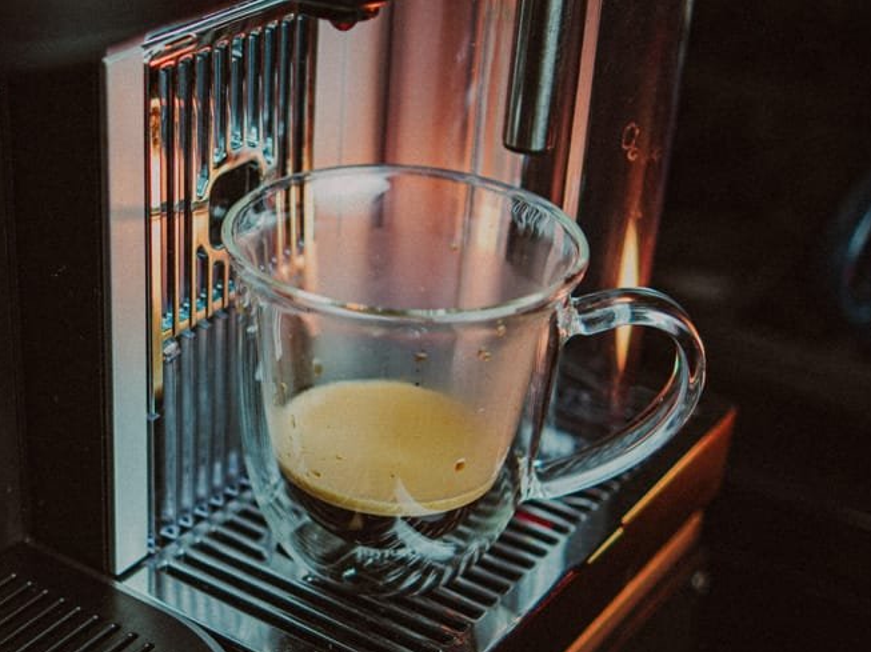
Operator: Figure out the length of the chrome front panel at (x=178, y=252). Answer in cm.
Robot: approximately 13.6 centimetres
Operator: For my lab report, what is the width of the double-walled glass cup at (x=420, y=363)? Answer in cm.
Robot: approximately 11.0 centimetres
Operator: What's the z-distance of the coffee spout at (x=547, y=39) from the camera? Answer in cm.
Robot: approximately 54.5 centimetres
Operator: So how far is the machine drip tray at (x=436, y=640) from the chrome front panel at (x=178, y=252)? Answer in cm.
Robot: approximately 11.2 centimetres
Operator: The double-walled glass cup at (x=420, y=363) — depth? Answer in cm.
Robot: approximately 57.0 centimetres
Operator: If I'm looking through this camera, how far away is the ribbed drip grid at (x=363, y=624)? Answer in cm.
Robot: approximately 57.3 centimetres
